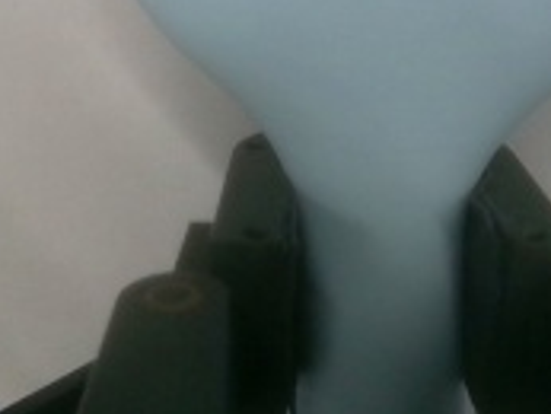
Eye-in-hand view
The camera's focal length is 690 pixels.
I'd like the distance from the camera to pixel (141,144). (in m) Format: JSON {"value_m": 0.135}
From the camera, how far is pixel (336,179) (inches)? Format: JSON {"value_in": 3.3}
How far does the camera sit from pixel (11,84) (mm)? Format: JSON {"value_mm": 137}
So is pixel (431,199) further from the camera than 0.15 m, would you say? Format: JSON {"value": false}
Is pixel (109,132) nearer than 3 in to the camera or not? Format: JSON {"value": false}
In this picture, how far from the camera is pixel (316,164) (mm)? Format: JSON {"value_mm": 83}
